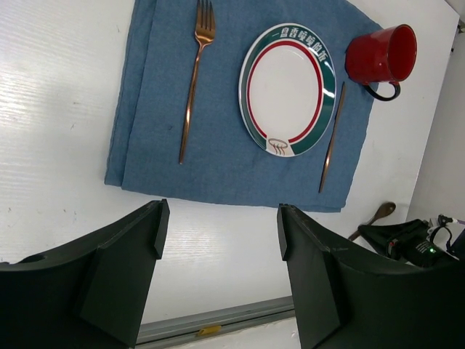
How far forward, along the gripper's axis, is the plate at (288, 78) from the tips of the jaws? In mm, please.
329

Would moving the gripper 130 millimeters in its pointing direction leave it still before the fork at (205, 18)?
yep

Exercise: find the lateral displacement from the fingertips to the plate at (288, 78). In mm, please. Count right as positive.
+92

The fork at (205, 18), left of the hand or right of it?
left

